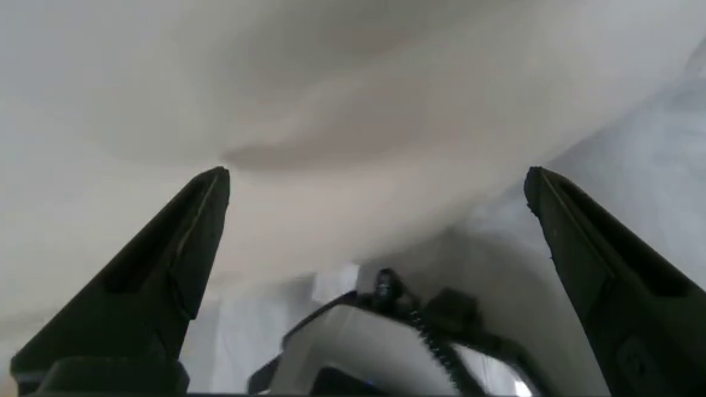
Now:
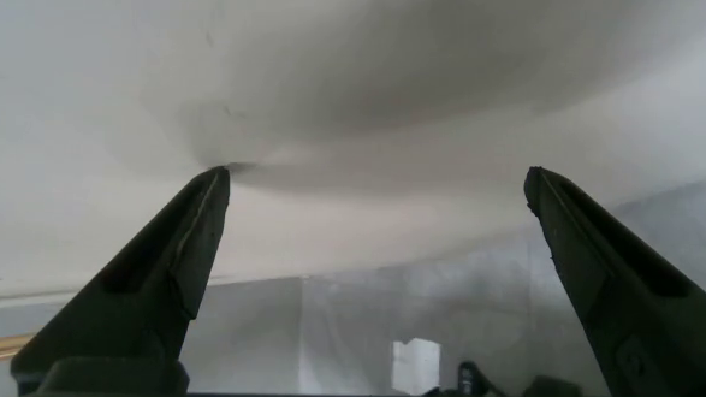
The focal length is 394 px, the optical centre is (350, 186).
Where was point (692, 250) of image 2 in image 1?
[593, 159]
